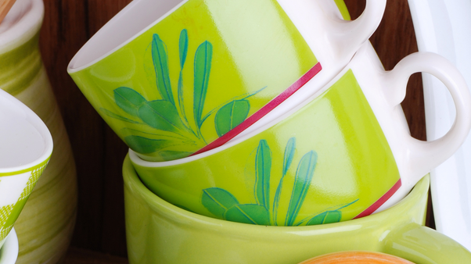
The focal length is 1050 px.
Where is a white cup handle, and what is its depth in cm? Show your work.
Location: (444, 144)
Edges: (427, 51), (427, 172)
Apparent span = 172 - 51 = 121 px
Physical span ~ 3.9 cm
Distance from the camera = focal length * physical span / apparent span = 1050 * 3.9 / 121 = 33.8 cm
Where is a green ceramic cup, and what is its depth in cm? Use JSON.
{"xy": [251, 257], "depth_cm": 34.2}
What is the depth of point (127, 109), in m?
0.336
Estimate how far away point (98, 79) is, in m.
0.331
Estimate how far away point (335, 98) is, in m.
0.330
